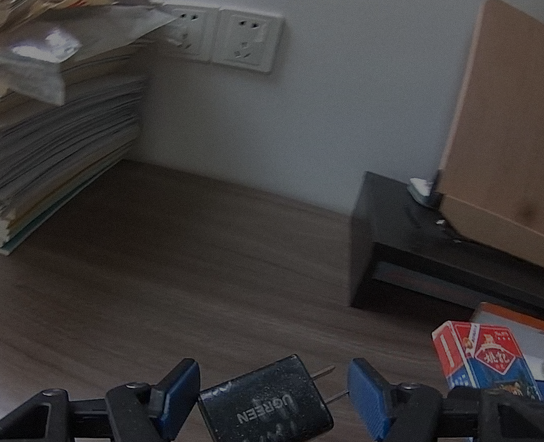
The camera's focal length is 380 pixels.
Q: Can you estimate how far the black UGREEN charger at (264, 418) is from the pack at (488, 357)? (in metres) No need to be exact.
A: 0.14 m
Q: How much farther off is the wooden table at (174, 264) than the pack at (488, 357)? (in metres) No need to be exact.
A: 0.18 m
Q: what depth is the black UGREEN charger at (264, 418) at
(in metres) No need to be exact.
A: 0.11 m
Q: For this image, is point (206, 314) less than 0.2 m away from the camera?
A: no
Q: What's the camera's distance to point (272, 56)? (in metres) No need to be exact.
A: 0.47 m
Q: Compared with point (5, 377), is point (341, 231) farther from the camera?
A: yes
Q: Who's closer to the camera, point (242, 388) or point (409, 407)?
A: point (409, 407)
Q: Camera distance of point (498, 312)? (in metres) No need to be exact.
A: 0.32 m
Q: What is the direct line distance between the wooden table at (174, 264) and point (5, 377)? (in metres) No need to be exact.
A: 0.19 m
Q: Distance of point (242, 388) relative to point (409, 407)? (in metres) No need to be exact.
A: 0.06 m
